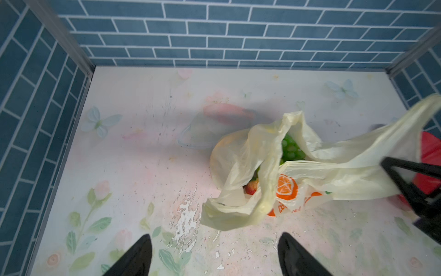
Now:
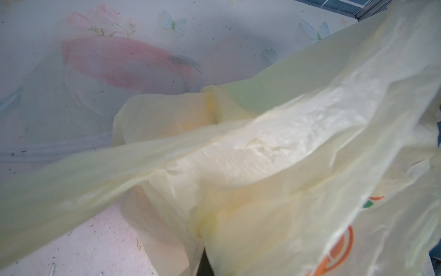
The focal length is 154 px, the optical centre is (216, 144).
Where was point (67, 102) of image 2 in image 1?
[204, 128]
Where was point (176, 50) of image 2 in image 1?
[246, 106]
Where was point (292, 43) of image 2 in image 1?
[318, 95]
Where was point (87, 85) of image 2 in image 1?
[211, 122]
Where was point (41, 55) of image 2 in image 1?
[198, 112]
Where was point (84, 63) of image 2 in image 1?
[210, 114]
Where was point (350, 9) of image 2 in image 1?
[378, 66]
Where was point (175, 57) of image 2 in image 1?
[245, 109]
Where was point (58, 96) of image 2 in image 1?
[201, 126]
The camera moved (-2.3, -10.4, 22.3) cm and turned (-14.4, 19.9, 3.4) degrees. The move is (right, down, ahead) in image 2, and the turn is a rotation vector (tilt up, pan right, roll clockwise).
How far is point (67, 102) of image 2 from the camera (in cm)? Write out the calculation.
Match in image 1: (204, 128)
Lens distortion: small
With the camera's turn undone = (204, 128) rotated by (14.4, -19.9, -3.4) degrees = (141, 85)
Shift in x = 141 - 67 = 74 px
Pixels from centre = 141 - 216 = -75 px
Depth = (focal length * move right - pixels from centre * move ahead) / shift = (154 * (-2.3) - (-75) * 22.3) / 74 = (-354.2 - (-1672.5)) / 74 = 1318.3 / 74 = 17.8 cm
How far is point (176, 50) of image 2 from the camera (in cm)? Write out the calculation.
Match in image 1: (246, 106)
Lens distortion: small, but non-square pixels can throw off triangulation
Estimated depth ≈ 24.0 cm
